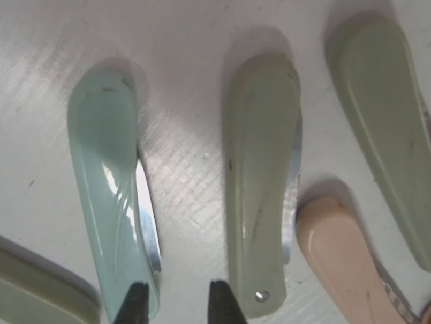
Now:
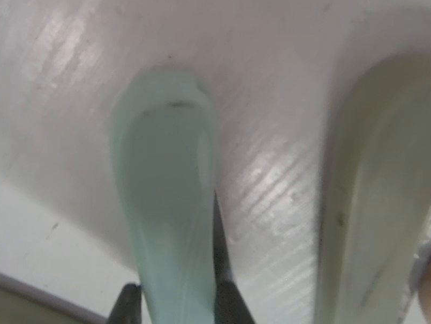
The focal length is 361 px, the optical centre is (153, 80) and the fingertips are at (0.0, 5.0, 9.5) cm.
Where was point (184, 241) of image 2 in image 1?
[115, 191]
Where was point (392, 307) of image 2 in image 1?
[276, 243]
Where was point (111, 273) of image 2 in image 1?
[72, 225]
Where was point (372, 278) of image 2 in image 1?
[256, 212]
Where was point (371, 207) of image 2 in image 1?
[248, 156]
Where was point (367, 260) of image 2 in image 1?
[251, 197]
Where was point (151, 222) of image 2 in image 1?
[92, 176]
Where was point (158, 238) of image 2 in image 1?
[97, 189]
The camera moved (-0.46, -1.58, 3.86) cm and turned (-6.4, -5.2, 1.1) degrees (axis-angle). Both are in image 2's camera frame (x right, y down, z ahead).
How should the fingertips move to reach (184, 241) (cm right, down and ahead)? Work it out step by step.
Same point in image 1: (115, 191)
Lens distortion: small
Corrected for the turn = (115, 191) rotated by (6.4, 5.2, -1.1) degrees = (150, 148)
Disparity in y = 148 - 241 = -93 px
Pixels from centre = 148 - 80 = 68 px
Depth = (focal length × move down - pixels from centre × move ahead) / disparity = (361 × (-1.58) - 68 × 3.86) / (-93) = (-570.38 - 262.48) / (-93) = -832.86 / (-93) = 9.0 cm
Right of the camera ≈ 0.7 cm
Down from the camera ≈ 3.7 cm
From the fingertips = (right, down, depth) - fingertips = (0.7, 3.7, 9.0) - (0.0, 5.0, 9.5) = (0.7, -1.3, -0.5) cm
If I closed now, would that point be between the fingertips? maybe
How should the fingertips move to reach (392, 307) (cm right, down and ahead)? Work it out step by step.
Same point in image 1: (276, 243)
Lens distortion: small
Corrected for the turn = (276, 243) rotated by (6.4, 5.2, -1.1) degrees = (310, 199)
Disparity in y = 199 - 307 = -108 px
Pixels from centre = 199 - 80 = 119 px
Depth = (focal length × move down - pixels from centre × move ahead) / disparity = (361 × (-1.58) - 119 × 3.86) / (-108) = (-570.38 - 459.34) / (-108) = -1029.72 / (-108) = 9.5 cm
Right of the camera ≈ 6.3 cm
Down from the camera ≈ 5.6 cm
From the fingertips = (right, down, depth) - fingertips = (6.3, 5.6, 9.5) - (0.0, 5.0, 9.5) = (6.3, 0.6, 0.0) cm
If I closed now, would that point be between the fingertips? no
